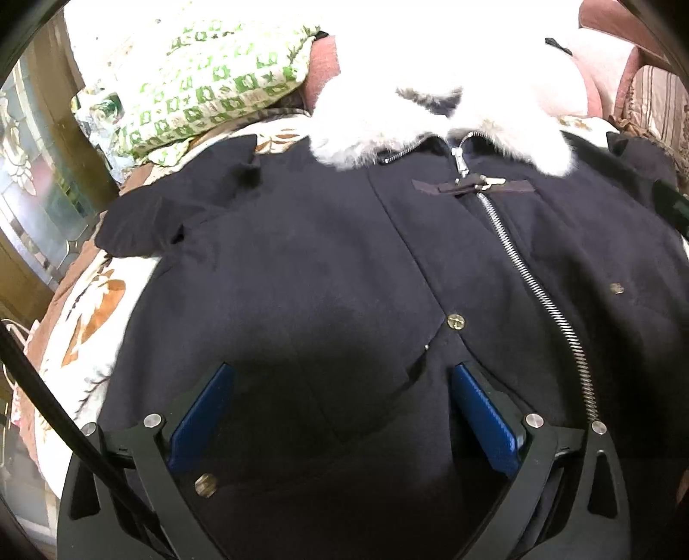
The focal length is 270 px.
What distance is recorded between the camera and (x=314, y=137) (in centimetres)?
28.1

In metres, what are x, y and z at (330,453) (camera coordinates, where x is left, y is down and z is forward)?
(0.005, 0.072, 0.099)

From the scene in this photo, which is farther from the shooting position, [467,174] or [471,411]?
[467,174]

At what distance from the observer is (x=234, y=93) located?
380mm

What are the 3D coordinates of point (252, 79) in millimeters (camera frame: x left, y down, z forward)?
(166, -384, 357)

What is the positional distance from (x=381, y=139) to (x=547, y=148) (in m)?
0.21

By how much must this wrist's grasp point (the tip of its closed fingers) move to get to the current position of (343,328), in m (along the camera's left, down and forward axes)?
(-0.001, -0.014, 0.004)

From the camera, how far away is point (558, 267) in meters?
0.14

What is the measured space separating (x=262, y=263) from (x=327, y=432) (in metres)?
0.11

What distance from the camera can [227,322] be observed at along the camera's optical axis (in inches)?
5.63

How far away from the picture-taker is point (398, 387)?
0.12 m

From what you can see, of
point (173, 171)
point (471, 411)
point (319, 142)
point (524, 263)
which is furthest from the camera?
point (173, 171)

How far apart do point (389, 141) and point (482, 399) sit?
10.21 inches

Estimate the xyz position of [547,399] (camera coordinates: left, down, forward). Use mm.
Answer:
(-103, 56, 94)

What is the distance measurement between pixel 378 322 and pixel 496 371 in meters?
0.07

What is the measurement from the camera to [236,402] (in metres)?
0.12

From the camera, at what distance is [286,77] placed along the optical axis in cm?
36.1

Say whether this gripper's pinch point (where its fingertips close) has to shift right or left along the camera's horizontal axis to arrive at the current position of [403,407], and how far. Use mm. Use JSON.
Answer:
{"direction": "right", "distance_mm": 27}

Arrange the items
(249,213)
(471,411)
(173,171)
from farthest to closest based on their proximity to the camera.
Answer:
(173,171) → (249,213) → (471,411)

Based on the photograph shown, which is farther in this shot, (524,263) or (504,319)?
(524,263)

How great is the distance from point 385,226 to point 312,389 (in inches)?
4.80

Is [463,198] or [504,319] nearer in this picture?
[504,319]

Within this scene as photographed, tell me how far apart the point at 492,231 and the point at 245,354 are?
188 mm

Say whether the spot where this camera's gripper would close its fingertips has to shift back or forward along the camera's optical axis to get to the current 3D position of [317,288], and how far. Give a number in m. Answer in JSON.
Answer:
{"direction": "forward", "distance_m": 0.021}

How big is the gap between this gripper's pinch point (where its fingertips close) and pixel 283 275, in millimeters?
64

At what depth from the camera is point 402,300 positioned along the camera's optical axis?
0.14 metres

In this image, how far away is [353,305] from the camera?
14.3 centimetres
